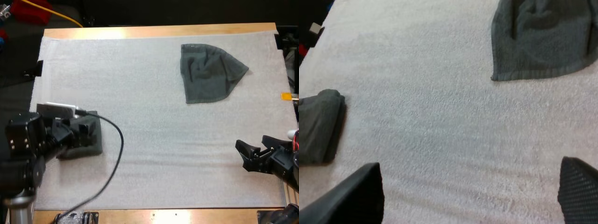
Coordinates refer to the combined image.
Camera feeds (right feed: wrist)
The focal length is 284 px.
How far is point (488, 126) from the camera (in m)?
0.451
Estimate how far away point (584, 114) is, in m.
0.396
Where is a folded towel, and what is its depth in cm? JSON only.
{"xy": [317, 126], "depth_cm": 54.1}
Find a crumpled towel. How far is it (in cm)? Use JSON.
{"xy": [544, 37], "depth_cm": 47.2}
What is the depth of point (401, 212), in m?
0.451
